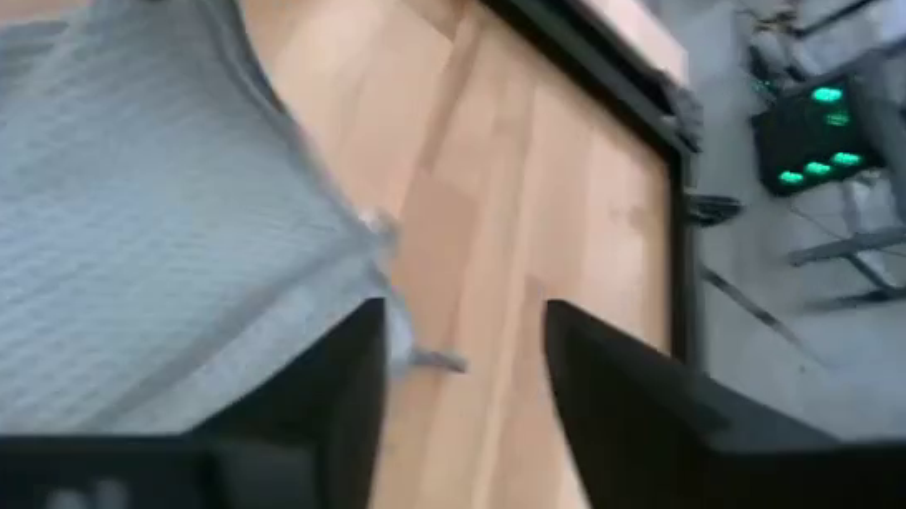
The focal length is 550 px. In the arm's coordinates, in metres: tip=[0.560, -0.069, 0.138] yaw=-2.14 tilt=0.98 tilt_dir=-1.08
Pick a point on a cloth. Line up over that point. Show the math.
Cloth: at (126, 249)
Going straight down, the gripper lands at: (225, 413)
Gap right in the image: about -0.048 m
Gap up in the image: about 0.053 m
Image right, in the arm's axes = (cos(yaw), sin(yaw)) = (cos(-2.14), sin(-2.14)) = (-0.539, -0.842)
Image up, in the arm's axes = (-sin(yaw), cos(yaw)) = (0.842, -0.539)
Move = gap right * image right + gap up * image up = -0.048 * (-0.539, -0.842) + 0.053 * (0.842, -0.539) = (0.070, 0.012) m
Target = tip + move = (0.560, -0.069) + (0.070, 0.012) = (0.630, -0.057) m
Length of the move = sqrt(0.070^2 + 0.012^2) = 0.071 m
Lined up before moving (within 0.02 m)? 0.071 >= 0.02, so no
